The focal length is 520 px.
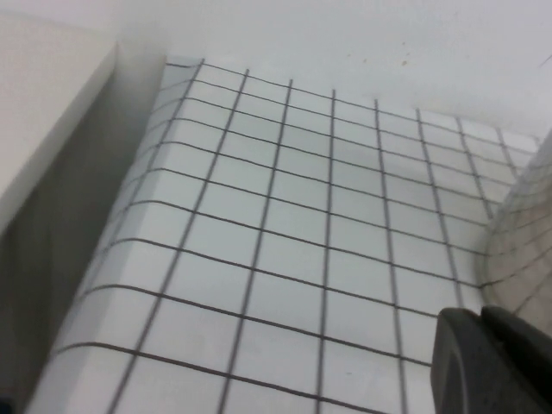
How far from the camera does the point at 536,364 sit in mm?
88

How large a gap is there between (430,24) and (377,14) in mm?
57

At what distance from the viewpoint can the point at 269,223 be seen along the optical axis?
0.379 metres

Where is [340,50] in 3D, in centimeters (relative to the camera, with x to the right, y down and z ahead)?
(7.1, -17.3, 55.4)

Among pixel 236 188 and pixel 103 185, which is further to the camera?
pixel 103 185

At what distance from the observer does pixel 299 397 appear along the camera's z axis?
279mm

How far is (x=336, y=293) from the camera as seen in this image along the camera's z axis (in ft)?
1.126

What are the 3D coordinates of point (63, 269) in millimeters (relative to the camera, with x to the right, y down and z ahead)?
(-296, 79, 741)

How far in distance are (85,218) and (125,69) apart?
222 millimetres

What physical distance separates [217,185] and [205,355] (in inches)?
6.05

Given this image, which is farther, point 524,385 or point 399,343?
point 399,343

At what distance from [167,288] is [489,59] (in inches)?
17.40

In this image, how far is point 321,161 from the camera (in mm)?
463

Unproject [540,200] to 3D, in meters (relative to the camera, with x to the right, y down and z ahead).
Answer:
(0.171, -0.009, 0.335)

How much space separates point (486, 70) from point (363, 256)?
314mm

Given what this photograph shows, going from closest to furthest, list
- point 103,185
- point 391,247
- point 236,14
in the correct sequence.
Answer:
point 391,247
point 236,14
point 103,185

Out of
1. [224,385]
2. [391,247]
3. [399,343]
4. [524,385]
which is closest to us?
[524,385]

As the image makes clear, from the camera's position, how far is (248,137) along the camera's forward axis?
0.462 metres

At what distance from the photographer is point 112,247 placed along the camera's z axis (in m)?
0.333

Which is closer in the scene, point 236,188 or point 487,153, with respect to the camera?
point 236,188

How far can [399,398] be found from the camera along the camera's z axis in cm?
29.4

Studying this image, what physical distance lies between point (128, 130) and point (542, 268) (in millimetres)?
459

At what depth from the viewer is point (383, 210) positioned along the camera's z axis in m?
0.430
